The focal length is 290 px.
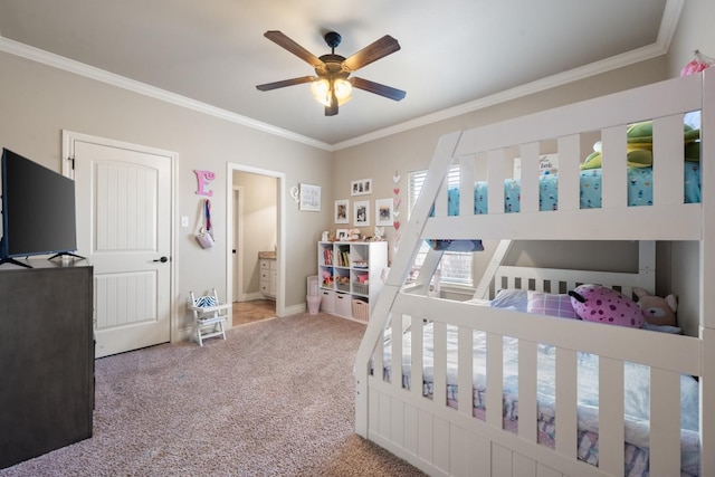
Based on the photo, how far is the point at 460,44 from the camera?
214 cm

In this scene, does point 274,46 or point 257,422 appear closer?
point 257,422

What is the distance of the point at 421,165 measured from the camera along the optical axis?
3539 mm

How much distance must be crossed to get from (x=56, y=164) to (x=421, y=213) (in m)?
2.96

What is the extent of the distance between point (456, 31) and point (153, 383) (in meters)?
3.31

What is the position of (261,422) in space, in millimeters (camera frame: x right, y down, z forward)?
(-556, 1073, 1695)

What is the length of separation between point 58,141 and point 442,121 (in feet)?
11.8

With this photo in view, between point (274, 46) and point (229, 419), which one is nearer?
point (229, 419)

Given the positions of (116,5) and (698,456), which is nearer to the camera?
(698,456)

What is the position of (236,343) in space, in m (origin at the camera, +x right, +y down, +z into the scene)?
(-1.23, 1.06, 2.95)

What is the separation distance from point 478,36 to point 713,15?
3.72 ft

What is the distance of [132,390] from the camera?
80.4 inches

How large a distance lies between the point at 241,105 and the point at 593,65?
3290mm

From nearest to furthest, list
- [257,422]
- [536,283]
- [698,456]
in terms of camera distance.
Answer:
1. [698,456]
2. [257,422]
3. [536,283]

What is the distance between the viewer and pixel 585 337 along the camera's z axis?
3.12ft

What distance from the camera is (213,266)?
10.8 feet

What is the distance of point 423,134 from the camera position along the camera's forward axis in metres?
3.52

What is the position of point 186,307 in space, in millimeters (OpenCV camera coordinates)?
(-1814, 733, 3082)

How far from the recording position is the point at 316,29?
199cm

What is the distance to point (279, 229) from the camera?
3955mm

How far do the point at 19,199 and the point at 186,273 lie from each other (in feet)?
5.83

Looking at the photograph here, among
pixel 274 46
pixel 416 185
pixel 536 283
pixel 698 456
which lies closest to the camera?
pixel 698 456

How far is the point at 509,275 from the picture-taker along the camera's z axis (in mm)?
2752
